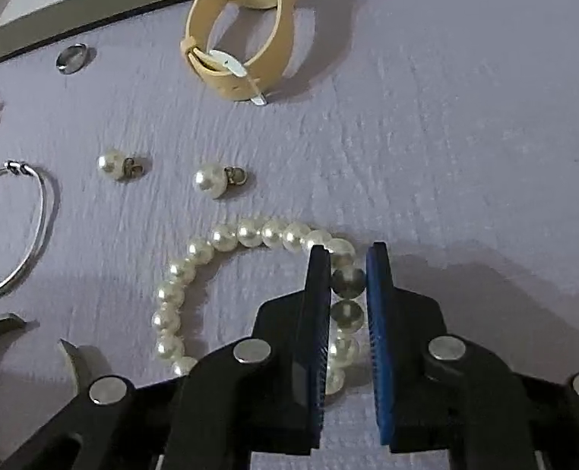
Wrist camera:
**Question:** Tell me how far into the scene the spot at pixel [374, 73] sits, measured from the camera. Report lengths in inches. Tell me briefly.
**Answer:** Looks like 7.5 inches.

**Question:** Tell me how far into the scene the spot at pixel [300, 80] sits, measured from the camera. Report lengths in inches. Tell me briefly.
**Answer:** Looks like 7.8 inches.

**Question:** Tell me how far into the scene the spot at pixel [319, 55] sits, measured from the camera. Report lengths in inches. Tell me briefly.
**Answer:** Looks like 8.0 inches.

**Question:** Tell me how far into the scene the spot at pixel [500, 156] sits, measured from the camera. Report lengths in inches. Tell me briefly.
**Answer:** Looks like 6.3 inches.

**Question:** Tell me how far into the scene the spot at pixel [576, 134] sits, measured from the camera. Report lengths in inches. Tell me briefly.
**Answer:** Looks like 6.1 inches.

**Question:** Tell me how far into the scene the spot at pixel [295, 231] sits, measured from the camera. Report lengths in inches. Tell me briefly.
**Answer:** Looks like 6.2 inches.

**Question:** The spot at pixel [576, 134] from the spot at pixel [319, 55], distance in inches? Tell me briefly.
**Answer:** Just about 4.7 inches.

